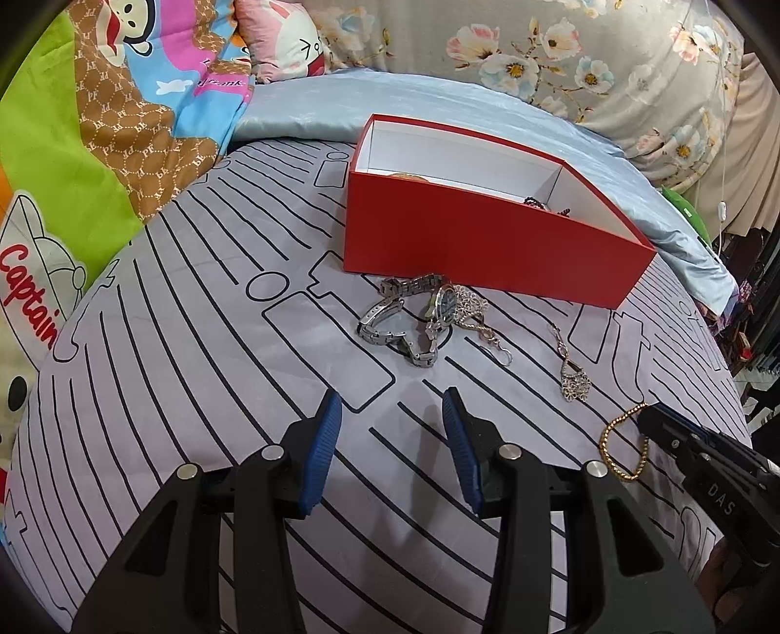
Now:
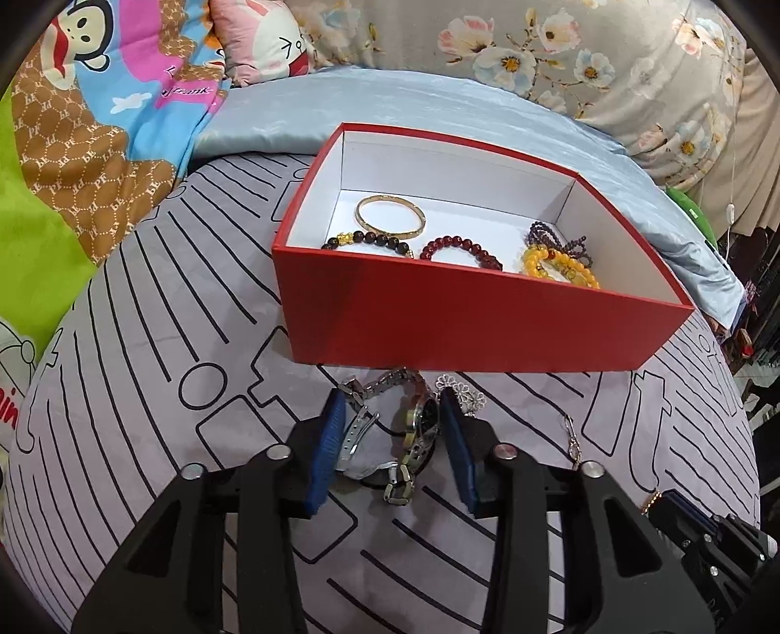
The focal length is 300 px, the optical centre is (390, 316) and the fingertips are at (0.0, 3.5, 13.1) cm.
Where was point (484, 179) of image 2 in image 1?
[487, 164]
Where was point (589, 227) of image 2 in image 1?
[573, 203]
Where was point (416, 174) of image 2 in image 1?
[431, 159]
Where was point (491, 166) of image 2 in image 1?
[494, 154]
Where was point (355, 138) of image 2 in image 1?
[383, 127]
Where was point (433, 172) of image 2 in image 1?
[445, 157]
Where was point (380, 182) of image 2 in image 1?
[402, 164]
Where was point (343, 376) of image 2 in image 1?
[382, 281]
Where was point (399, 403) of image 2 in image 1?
[426, 303]
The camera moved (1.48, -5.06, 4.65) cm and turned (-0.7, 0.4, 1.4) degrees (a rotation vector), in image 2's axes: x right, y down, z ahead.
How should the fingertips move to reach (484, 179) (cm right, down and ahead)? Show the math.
In image 1: (487, 164)
Lens distortion: too large to triangulate
Depth by eye ≈ 24.1 cm
Right of the camera ≈ 8.5 cm
Down from the camera ≈ -12.3 cm
Offset = (right, down, depth) − fingertips = (8.5, -12.3, 24.1) − (0.0, 3.5, 13.1) = (8.5, -15.8, 11.0) cm
Between the fingers? no
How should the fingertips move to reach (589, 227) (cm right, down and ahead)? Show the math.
In image 1: (573, 203)
Lens distortion: too large to triangulate
Depth by eye ≈ 21.8 cm
Right of the camera ≈ 18.0 cm
Down from the camera ≈ -8.0 cm
Offset = (right, down, depth) − fingertips = (18.0, -8.0, 21.8) − (0.0, 3.5, 13.1) = (18.0, -11.5, 8.7) cm
Between the fingers? no
